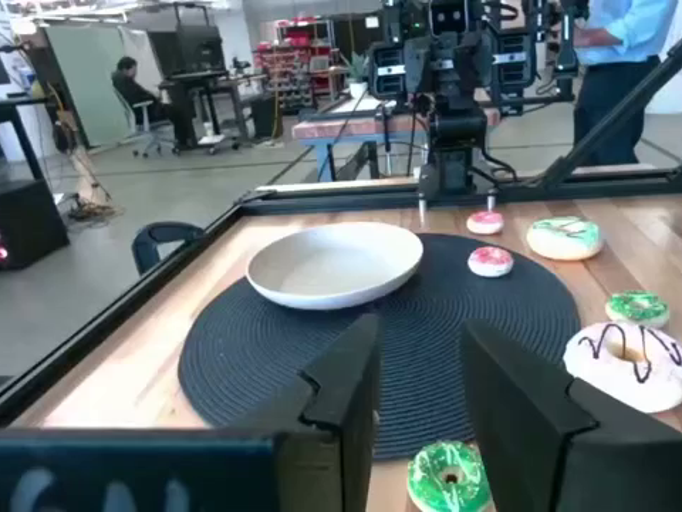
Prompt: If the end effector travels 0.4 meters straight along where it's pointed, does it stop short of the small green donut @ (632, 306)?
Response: No

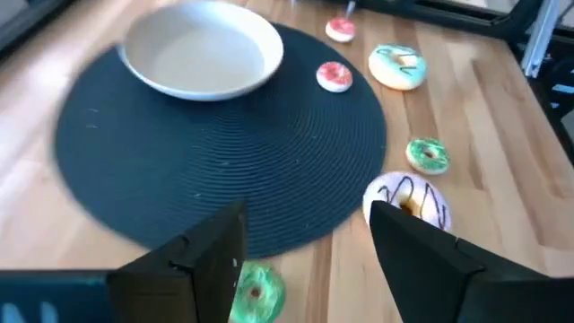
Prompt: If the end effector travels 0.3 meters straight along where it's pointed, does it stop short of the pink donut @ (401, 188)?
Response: No

